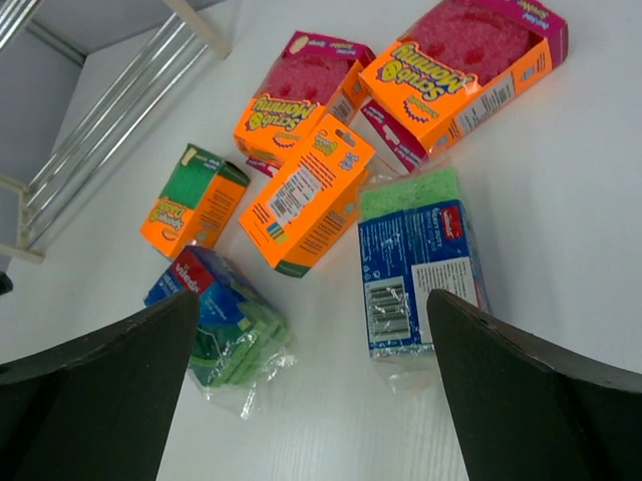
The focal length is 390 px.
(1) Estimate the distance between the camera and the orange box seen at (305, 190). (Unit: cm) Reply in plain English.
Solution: Relative to the camera, the orange box seen at (305, 190) sits at a depth of 34.2 centimetres.
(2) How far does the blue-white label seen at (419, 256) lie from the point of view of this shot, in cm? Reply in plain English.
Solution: The depth of the blue-white label seen at (419, 256) is 25.6 centimetres.
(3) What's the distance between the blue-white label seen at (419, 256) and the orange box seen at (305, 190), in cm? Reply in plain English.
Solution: distance from the blue-white label seen at (419, 256) to the orange box seen at (305, 190) is roughly 12.8 centimetres
